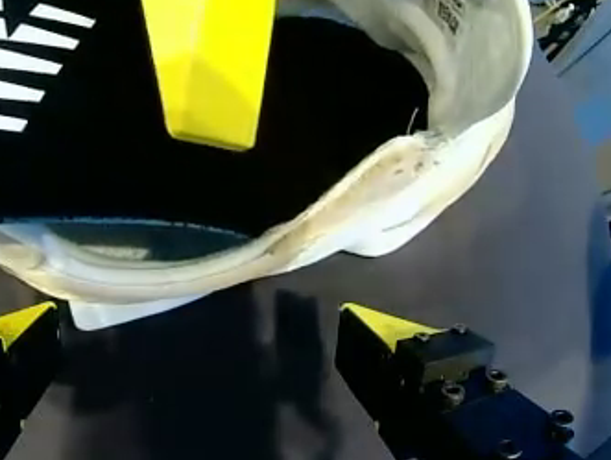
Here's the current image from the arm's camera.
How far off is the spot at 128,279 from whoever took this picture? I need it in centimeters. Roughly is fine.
10 centimeters
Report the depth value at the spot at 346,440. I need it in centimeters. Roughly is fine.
19 centimeters
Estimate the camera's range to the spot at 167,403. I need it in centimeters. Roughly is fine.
17 centimeters
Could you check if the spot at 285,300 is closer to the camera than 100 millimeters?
nope
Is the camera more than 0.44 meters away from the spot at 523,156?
nope
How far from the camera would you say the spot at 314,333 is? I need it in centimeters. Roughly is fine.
20 centimeters
